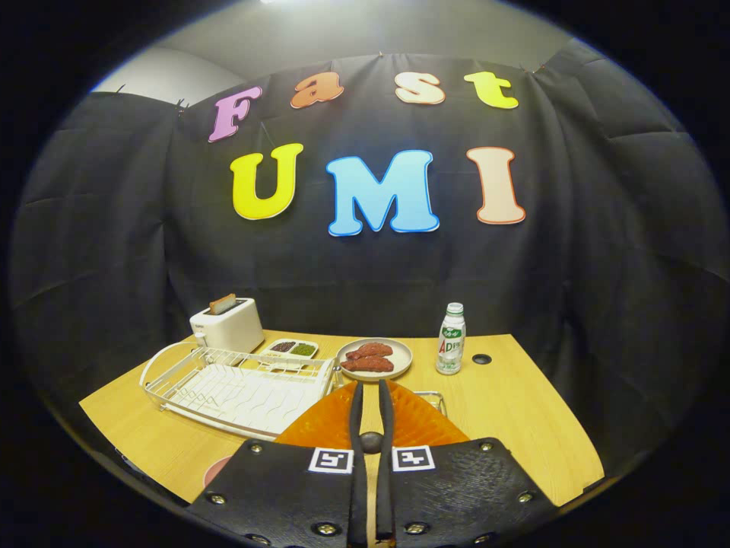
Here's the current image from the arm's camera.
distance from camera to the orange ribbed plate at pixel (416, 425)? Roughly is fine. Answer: Estimated at 3 inches.
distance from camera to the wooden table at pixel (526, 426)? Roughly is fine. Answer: Estimated at 12 inches.
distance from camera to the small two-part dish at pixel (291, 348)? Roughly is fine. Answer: Estimated at 27 inches.
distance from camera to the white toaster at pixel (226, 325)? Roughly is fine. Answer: Estimated at 23 inches.
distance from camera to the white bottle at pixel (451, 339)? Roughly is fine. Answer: Estimated at 20 inches.
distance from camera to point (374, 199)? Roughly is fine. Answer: Estimated at 29 inches.
